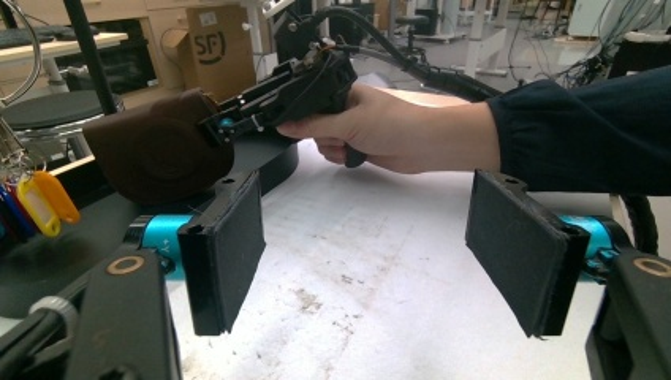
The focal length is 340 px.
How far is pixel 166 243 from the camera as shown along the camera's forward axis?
0.081 m

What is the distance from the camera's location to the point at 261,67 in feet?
7.072

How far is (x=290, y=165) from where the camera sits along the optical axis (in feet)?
1.155

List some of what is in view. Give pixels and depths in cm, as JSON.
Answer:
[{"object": "pouch", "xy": [160, 146], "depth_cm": 28.0}]

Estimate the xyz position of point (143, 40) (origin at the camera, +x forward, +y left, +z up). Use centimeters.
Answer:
(238.5, 134.8, 104.7)

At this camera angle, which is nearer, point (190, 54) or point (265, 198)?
point (265, 198)

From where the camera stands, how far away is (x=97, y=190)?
33.2 centimetres

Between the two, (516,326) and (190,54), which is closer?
(516,326)

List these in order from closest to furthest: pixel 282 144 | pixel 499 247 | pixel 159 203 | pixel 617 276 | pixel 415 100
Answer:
pixel 617 276
pixel 499 247
pixel 159 203
pixel 282 144
pixel 415 100

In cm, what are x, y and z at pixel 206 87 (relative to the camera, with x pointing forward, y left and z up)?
(243.6, 92.0, 72.6)

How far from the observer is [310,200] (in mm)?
317

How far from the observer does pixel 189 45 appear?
2.297m

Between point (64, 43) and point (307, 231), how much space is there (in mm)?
1448

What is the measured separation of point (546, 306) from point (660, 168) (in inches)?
10.52

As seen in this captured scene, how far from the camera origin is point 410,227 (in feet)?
0.919

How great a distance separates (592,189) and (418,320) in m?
0.192

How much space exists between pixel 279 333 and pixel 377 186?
6.98 inches

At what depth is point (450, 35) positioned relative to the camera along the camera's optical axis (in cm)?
429.7
